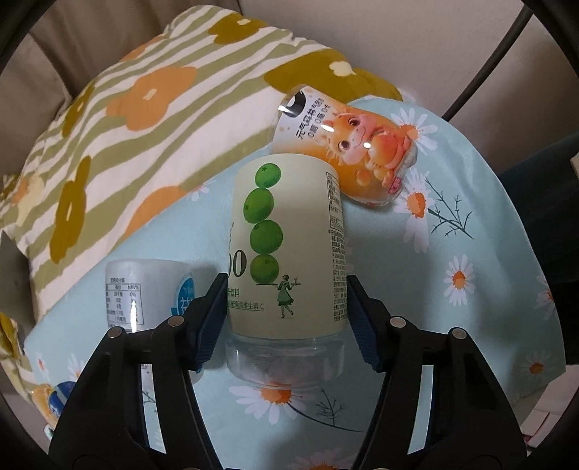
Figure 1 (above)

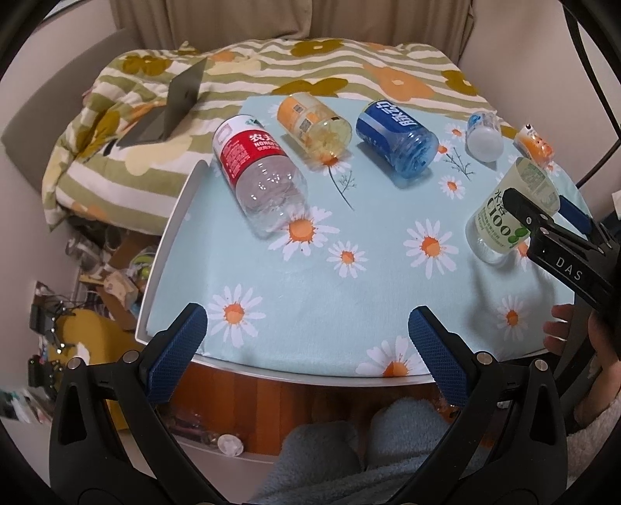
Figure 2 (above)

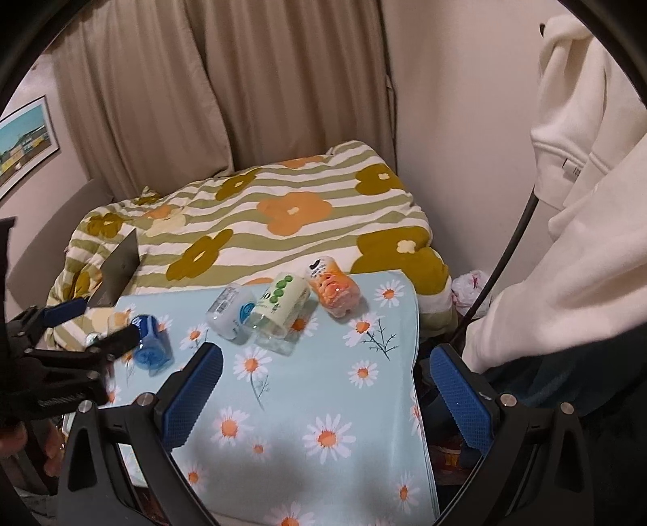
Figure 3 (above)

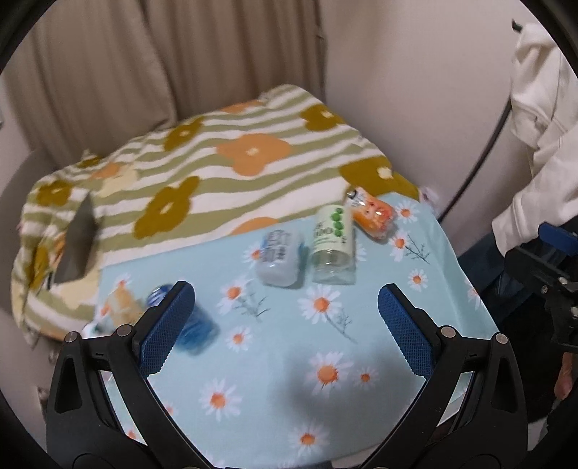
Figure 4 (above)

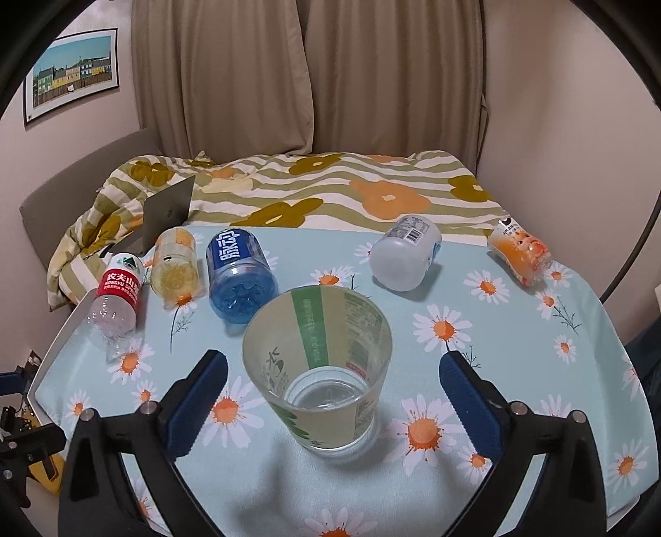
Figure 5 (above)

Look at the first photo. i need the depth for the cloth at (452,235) It's roughly 0.149 meters from the lens.
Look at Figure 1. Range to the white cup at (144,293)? About 0.093 meters.
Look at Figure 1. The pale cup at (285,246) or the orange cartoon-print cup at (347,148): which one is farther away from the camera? The orange cartoon-print cup sits farther back.
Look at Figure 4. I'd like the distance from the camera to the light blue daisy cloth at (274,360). Depth: 0.257 meters.
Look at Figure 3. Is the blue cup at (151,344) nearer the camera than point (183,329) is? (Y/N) Y.
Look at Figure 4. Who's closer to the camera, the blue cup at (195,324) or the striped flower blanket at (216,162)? Should be the blue cup.
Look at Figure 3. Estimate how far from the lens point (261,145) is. I'd say 1.358 meters.
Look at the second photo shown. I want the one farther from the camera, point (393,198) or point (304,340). Point (393,198), it's more distant.
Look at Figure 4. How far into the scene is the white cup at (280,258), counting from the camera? It's about 0.292 meters away.
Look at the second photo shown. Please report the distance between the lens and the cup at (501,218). Maybe 0.168 meters.
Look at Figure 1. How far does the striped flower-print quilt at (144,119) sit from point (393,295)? The distance is about 0.623 meters.
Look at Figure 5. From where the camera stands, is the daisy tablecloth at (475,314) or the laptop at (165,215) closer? The daisy tablecloth is nearer the lens.
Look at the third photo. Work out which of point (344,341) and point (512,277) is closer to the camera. Point (344,341), it seems.
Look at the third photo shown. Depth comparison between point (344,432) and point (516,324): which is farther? The farther one is point (344,432).
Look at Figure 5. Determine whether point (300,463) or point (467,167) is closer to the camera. Point (300,463) is nearer.
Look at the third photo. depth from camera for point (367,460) Approximately 0.233 meters.
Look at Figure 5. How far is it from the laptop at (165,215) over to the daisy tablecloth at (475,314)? That's roughly 0.892 meters.
